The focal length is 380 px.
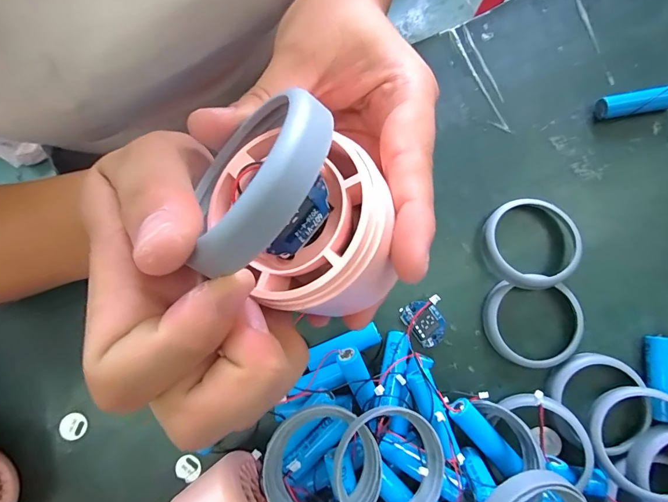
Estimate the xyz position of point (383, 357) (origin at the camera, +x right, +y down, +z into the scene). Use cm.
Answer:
(3.1, 6.6, 23.6)

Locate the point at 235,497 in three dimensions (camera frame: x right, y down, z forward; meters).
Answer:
(-0.051, 0.128, 0.200)

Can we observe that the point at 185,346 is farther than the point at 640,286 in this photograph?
No

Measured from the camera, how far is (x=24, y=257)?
21.5 cm

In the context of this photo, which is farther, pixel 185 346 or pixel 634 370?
pixel 634 370

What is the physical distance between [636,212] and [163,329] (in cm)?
29.0

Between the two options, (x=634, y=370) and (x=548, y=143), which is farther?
(x=548, y=143)

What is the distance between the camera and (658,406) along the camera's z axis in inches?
8.78

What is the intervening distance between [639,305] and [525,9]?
8.58 inches

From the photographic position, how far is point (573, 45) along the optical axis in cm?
26.1

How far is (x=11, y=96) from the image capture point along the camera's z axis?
160 millimetres

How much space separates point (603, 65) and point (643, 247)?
127 mm

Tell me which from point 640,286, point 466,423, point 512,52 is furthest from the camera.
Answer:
point 512,52

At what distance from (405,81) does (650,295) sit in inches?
8.77

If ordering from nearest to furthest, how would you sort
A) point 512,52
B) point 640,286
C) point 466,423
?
point 466,423 < point 640,286 < point 512,52

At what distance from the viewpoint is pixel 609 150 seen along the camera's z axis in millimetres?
252

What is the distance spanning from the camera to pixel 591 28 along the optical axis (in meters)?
0.26

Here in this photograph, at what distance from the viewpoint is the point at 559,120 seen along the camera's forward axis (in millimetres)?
257

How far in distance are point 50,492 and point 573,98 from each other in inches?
17.40

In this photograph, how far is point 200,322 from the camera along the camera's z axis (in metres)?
0.09

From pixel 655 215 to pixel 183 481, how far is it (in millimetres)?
353

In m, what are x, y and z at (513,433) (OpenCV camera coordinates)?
(0.106, 0.107, 0.223)

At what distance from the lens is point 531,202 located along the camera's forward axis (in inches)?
9.68
